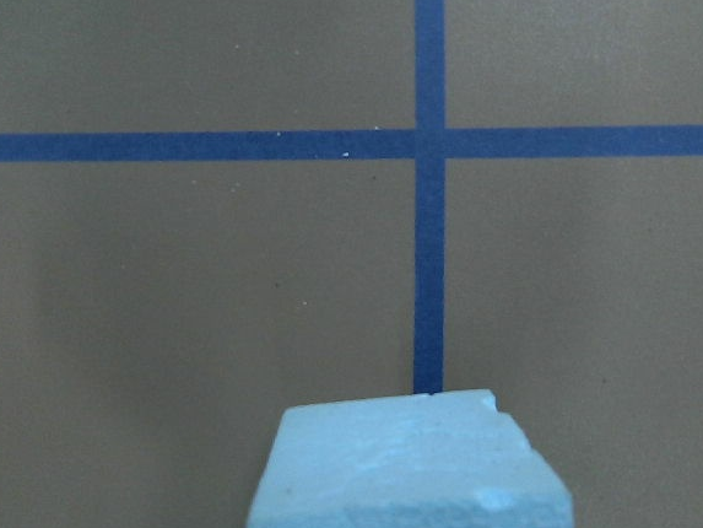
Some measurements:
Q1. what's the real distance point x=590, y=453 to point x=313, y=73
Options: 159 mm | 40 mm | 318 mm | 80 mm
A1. 159 mm

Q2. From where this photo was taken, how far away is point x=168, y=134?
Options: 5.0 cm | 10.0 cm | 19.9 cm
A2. 19.9 cm

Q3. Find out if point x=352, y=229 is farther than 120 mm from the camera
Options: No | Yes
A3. Yes

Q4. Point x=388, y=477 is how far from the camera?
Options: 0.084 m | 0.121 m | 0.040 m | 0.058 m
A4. 0.121 m

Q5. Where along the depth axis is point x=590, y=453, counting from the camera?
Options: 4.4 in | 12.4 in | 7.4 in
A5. 7.4 in

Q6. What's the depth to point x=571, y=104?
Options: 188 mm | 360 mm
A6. 188 mm

